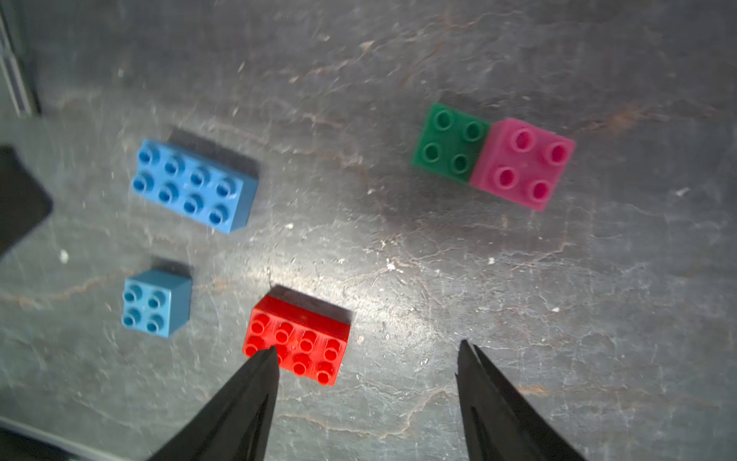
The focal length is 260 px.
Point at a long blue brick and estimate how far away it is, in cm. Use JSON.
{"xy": [182, 181], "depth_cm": 15.2}
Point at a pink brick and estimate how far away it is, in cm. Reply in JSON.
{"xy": [526, 154], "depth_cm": 11.8}
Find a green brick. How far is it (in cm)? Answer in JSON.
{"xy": [454, 133], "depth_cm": 13.7}
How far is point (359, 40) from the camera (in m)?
0.150
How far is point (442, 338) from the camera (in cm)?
17.7
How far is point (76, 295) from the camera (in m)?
0.193
